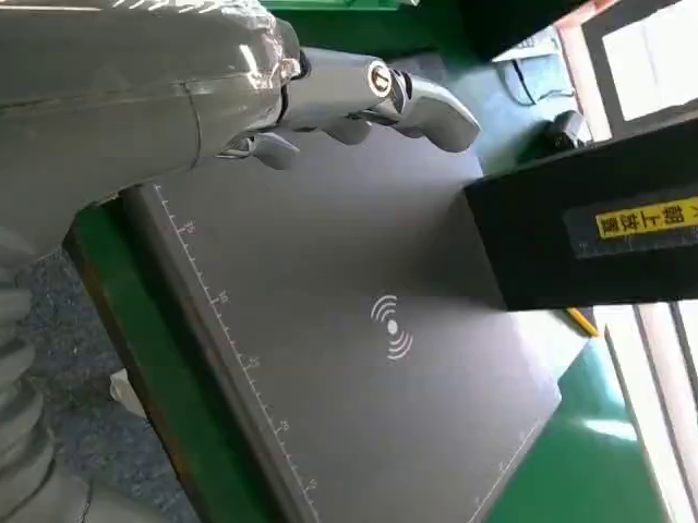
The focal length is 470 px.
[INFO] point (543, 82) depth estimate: 662 mm.
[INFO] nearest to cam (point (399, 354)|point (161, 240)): Point (161, 240).
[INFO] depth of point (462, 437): 390 mm.
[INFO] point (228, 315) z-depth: 277 mm.
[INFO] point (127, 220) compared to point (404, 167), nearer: Point (127, 220).
